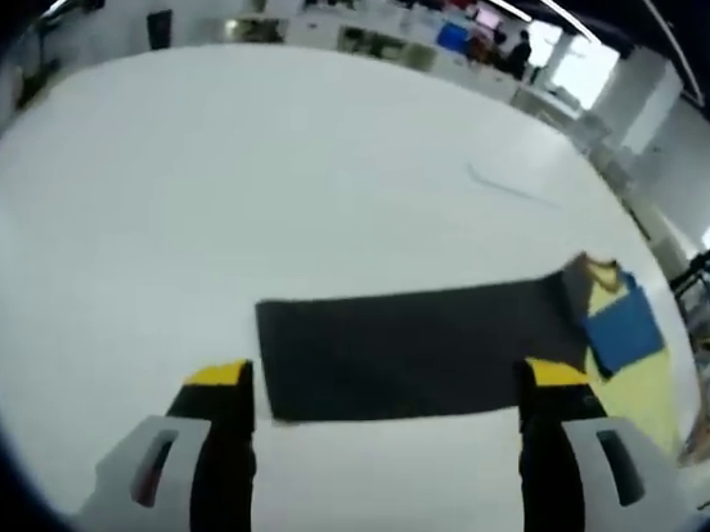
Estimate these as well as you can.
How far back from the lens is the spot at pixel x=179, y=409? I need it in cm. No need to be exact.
I'd say 7 centimeters.
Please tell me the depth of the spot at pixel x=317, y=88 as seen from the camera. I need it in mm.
Estimated at 445 millimeters.
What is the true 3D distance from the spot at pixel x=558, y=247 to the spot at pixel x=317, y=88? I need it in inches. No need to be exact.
The distance is about 20 inches.
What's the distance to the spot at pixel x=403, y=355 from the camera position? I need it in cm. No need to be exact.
19 centimeters, roughly.
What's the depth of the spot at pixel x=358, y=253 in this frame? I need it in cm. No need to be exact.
It's 24 centimeters away.
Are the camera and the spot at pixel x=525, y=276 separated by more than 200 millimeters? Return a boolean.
True
